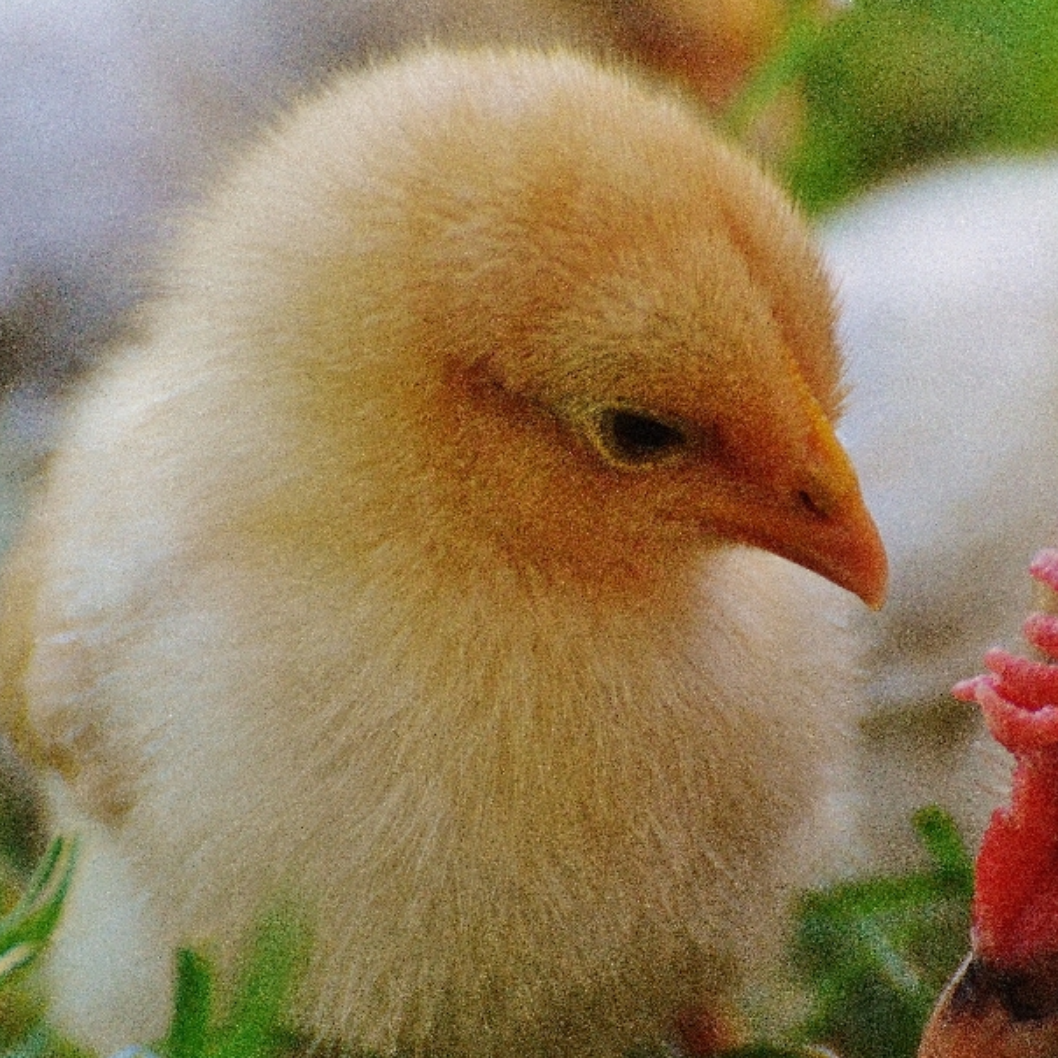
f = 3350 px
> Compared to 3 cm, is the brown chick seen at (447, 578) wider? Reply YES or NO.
YES
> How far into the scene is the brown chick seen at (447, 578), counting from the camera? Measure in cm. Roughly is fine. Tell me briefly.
From the viewpoint of this photo, the brown chick seen at (447, 578) is 26 cm away.
